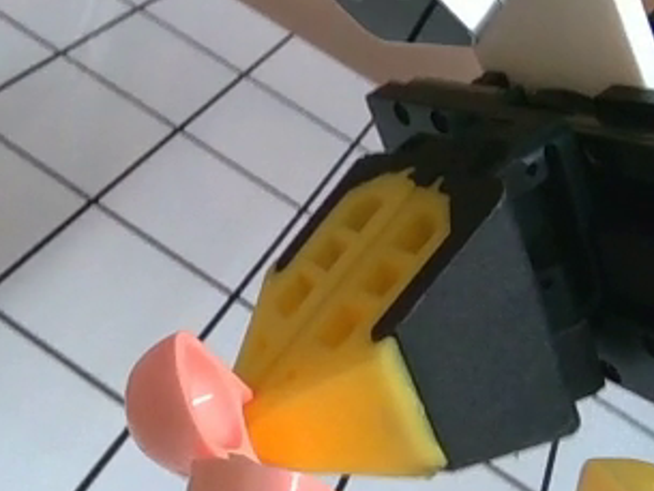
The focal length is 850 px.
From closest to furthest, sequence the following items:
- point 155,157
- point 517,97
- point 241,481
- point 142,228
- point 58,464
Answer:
point 241,481 < point 517,97 < point 58,464 < point 142,228 < point 155,157

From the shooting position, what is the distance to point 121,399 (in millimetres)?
408

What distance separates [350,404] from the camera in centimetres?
16.6

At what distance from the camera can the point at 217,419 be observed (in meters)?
0.147

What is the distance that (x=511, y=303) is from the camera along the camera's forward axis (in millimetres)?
170

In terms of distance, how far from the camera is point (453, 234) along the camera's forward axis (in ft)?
0.544

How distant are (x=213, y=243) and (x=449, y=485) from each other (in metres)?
0.188

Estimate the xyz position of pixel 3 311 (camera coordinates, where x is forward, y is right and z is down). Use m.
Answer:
(0.411, -0.161, 0.033)

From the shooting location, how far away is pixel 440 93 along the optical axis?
0.209 metres

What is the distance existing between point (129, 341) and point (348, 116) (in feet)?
0.972

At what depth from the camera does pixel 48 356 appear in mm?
406

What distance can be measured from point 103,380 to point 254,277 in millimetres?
120

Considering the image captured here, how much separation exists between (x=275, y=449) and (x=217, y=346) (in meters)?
0.284

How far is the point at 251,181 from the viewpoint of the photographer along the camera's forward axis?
55.9cm

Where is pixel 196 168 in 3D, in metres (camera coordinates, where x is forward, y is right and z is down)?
(0.544, -0.085, -0.050)

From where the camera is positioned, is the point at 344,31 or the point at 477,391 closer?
the point at 477,391

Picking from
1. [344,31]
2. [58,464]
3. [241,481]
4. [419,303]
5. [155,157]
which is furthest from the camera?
[344,31]

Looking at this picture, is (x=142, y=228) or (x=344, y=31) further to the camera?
(x=344, y=31)

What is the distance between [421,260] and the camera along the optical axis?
0.551 ft

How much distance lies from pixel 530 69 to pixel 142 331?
0.294 m

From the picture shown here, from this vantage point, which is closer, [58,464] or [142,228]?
[58,464]

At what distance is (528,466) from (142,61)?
370 millimetres

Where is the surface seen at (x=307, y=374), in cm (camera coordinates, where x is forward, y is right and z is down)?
(16.9, -0.4, 2.5)
